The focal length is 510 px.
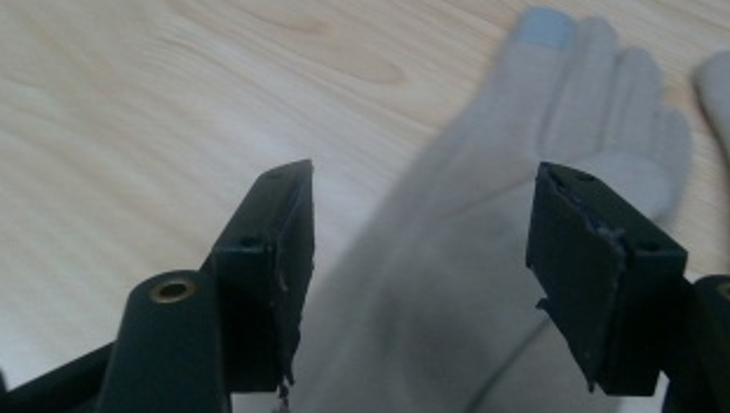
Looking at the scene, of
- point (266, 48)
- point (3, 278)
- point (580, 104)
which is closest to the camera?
point (3, 278)

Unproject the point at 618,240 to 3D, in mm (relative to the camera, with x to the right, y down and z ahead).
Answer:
(37, 5, 73)

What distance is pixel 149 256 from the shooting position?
0.161 m

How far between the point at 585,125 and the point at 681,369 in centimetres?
12.7

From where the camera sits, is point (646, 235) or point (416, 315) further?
point (416, 315)

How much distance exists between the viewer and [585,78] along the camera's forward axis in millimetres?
189

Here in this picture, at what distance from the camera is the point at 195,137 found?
183 mm

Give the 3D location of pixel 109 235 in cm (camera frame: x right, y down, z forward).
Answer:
(-8.2, 0.9, 16.4)

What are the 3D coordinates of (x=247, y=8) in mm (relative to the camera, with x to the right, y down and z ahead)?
(-50, -85, 215)

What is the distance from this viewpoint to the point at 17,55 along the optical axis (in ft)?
0.654

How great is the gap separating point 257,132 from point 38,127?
7.9 centimetres

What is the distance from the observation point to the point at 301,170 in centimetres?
9.9

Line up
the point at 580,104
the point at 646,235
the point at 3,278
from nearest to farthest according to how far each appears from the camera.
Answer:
the point at 646,235
the point at 3,278
the point at 580,104

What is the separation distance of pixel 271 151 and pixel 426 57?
7.5 cm

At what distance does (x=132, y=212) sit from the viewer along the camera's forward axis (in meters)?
0.168

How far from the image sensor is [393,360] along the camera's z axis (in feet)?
0.468

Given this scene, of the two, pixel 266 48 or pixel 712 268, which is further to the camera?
pixel 266 48

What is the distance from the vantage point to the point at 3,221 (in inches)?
6.52

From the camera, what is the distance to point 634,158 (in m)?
0.175

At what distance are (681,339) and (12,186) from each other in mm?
193

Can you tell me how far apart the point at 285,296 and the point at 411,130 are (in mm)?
119

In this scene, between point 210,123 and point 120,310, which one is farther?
point 210,123

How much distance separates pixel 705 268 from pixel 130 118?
20.4 cm
